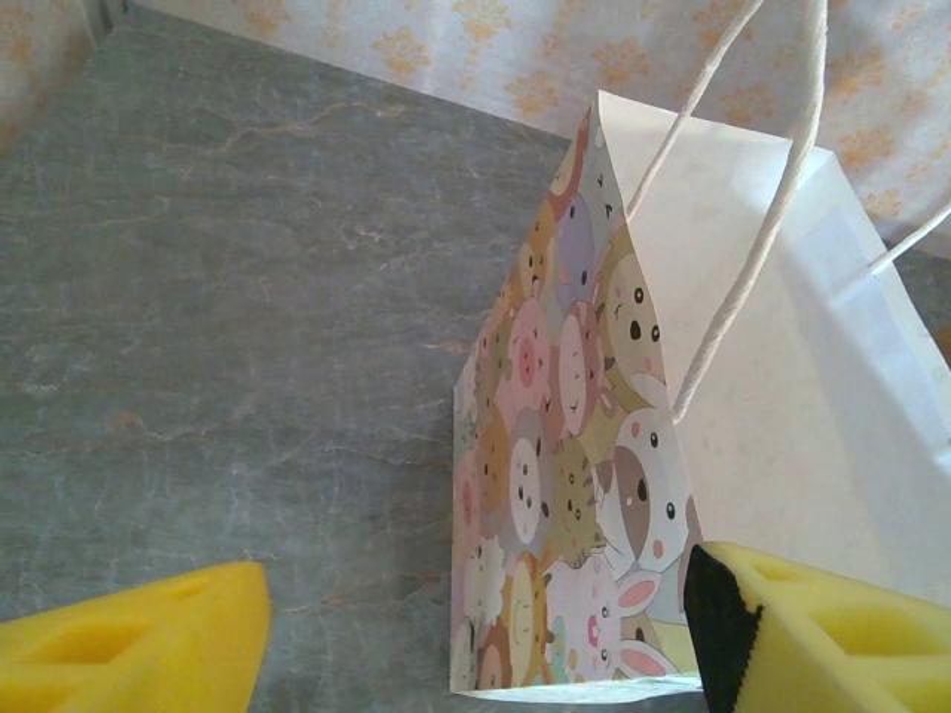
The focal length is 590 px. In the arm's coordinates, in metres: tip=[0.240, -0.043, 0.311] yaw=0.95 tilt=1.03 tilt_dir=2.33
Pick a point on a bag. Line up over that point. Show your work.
Bag: at (589, 459)
Where the gripper would land: (330, 675)
Error right in the image: about 0.070 m
Error up in the image: about 0.060 m
Image right, in the arm's axes = (cos(yaw), sin(yaw)) = (cos(0.95), sin(0.95)) = (0.582, 0.813)
Image up, in the arm's axes = (-sin(yaw), cos(yaw)) = (-0.813, 0.582)
Move = error right * image right + error up * image up = 0.070 * (0.582, 0.813) + 0.060 * (-0.813, 0.582) = (-0.008, 0.092) m
Target = tip + move = (0.240, -0.043) + (-0.008, 0.092) = (0.232, 0.049) m
Length of the move = sqrt((-0.008)^2 + 0.092^2) = 0.092 m
Lined up already (within 0.02 m)? 0.092 >= 0.02, so no
